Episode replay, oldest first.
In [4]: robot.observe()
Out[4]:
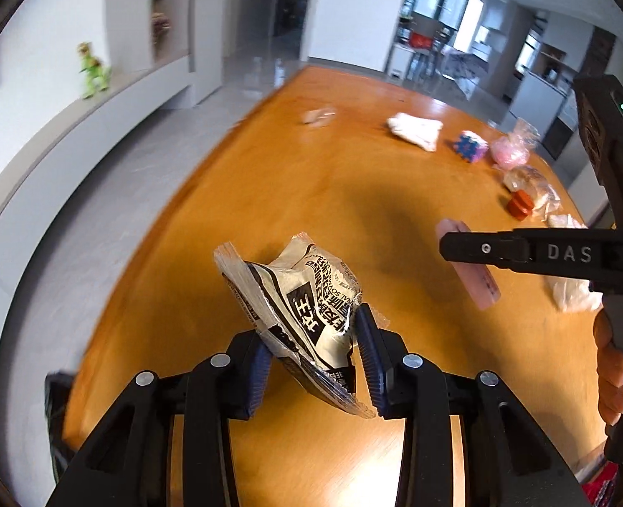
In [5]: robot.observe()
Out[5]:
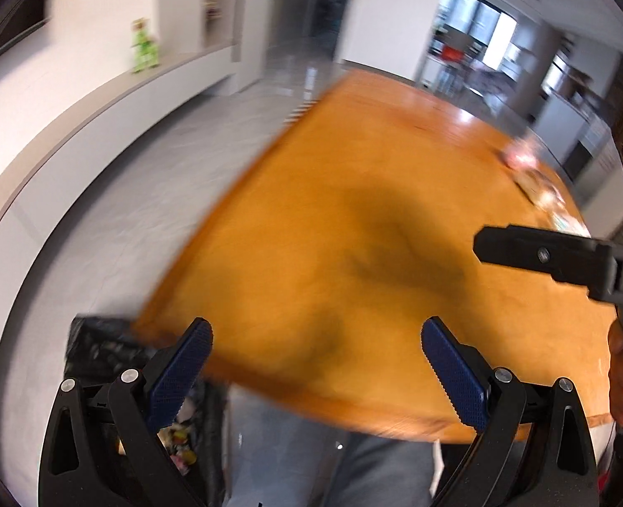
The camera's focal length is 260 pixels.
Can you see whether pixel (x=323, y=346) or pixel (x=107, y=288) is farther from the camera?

pixel (x=107, y=288)

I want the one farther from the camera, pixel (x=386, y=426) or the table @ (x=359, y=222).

the table @ (x=359, y=222)

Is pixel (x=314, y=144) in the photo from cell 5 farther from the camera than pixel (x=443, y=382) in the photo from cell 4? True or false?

true

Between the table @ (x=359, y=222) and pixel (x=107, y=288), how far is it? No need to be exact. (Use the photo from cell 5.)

71 cm

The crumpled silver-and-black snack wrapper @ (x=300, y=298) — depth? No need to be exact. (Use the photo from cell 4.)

11 cm

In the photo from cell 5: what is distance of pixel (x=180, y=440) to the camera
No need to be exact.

37 cm

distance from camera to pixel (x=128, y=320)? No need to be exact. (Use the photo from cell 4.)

14 cm

